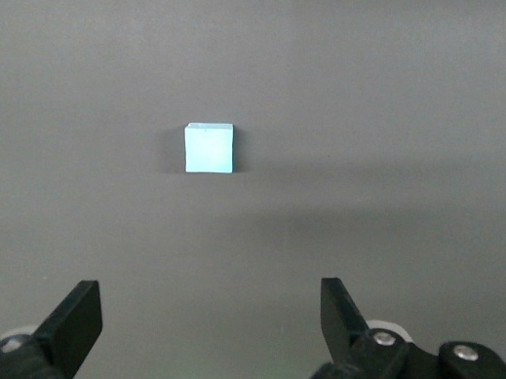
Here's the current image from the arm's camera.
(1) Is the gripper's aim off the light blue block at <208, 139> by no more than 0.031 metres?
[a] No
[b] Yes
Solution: a
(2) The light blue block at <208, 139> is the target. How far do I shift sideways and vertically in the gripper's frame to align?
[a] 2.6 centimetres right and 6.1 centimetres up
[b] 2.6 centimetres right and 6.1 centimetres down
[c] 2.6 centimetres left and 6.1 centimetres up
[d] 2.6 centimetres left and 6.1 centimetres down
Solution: c
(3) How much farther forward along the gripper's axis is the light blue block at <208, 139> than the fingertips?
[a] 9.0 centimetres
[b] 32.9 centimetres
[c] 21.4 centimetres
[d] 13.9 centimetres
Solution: b
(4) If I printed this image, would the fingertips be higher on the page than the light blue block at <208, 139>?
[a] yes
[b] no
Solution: b
